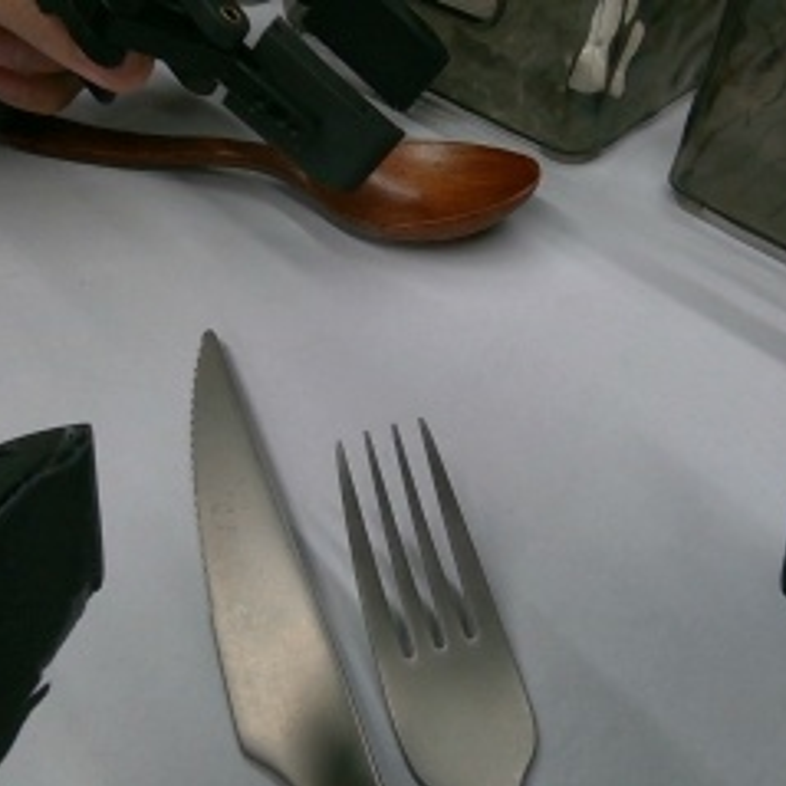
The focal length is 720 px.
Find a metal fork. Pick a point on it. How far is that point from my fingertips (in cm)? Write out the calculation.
Where the fingertips would meet: at (424, 436), depth ~ 11.2 cm
Metal fork: at (448, 669), depth ~ 12.4 cm
Ahead = object depth - fingertip depth = 12.4 - 11.2 = 1.2 cm
Right of the fingertips ~ 0.5 cm
Down from the fingertips ~ 4.1 cm
Total distance = sqrt(ahead**2 + right**2 + down**2) = sqrt(1.2**2 + 0.5**2 + 4.1**2) = 4.3 cm
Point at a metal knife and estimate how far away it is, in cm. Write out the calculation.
Pixel: (284, 679)
Edges: (208, 589), (298, 558)
Size in pixels = sqrt((298 - 208)**2 + (589 - 558)**2) = 95 px
True size ~ 1.8 cm
Distance from the camera = focal length * true size / size in pixels = 720 * 1.8 / 95 = 13.6 cm
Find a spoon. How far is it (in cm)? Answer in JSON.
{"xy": [442, 189], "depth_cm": 19.0}
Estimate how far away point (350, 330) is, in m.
0.178
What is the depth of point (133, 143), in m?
0.228
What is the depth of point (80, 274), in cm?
20.0
